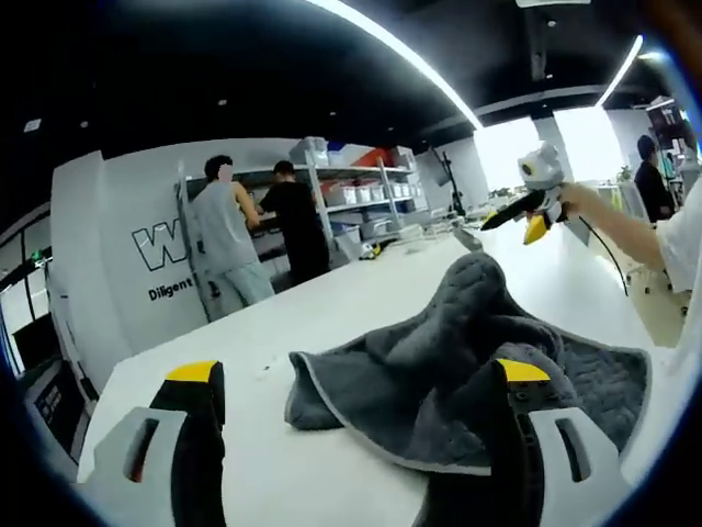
Which one is less deep in the scene, pixel (516,393) or pixel (313,346)? Answer: pixel (516,393)
how far away is pixel (265,437) from the camera in this shot
In cm, please. Number only. Answer: 20.0
What's the range from the camera to pixel (509,152)? In cm, please. Number only. Answer: 455.0
Which of pixel (511,120) and pixel (371,291) is at the front, depth-wise? Answer: pixel (371,291)
Tell me the distance from the viewpoint to pixel (370,111). In cm, please. Number only. Answer: 322.7
Give me the direct distance from pixel (370,111) to pixel (371,291). In cm, please. Number only. Answer: 360.3
